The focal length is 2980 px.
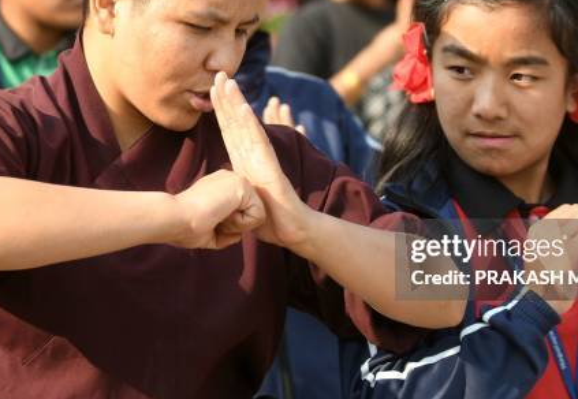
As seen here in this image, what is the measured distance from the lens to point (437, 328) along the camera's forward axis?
205 inches

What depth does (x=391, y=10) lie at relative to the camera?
38.0 feet

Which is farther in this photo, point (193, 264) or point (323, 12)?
point (323, 12)

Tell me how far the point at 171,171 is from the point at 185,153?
0.16 ft

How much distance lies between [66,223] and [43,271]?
0.41 m

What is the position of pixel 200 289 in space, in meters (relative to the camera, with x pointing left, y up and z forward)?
(0.15, -0.15, 5.01)

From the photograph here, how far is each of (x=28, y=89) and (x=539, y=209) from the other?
128 cm

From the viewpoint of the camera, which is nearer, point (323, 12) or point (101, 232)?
point (101, 232)

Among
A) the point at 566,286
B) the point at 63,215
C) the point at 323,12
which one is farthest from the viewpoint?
the point at 323,12

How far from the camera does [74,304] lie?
490cm

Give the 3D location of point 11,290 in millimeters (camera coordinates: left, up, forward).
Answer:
(454, -149, 4890)

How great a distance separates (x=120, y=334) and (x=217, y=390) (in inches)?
10.8

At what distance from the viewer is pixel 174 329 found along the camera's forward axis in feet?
16.3

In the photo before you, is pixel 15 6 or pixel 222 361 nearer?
pixel 222 361

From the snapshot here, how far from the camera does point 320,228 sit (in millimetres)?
4852

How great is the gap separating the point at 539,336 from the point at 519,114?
0.71 meters

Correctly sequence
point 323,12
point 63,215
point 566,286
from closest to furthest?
point 63,215 < point 566,286 < point 323,12

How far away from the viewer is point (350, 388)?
552cm

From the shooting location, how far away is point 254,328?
513 centimetres

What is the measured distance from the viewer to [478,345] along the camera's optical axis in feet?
17.3

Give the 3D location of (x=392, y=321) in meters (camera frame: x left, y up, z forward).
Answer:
(-0.18, -0.21, 5.15)

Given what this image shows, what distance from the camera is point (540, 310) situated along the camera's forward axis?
5.31 meters

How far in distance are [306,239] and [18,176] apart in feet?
1.57
